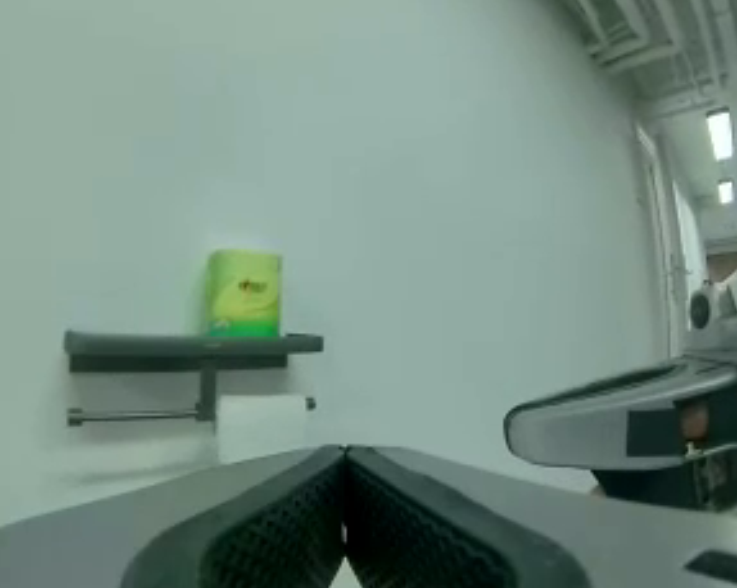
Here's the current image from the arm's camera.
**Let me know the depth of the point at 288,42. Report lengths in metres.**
0.571 metres or so.

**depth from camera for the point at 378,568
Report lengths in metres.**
It's 0.094 metres away.

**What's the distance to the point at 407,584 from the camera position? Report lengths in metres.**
The camera is 0.082 metres from the point at 407,584.

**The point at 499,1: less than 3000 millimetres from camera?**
yes

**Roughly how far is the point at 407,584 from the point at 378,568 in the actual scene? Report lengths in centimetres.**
1.5 centimetres or so.

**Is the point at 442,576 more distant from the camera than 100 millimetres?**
no

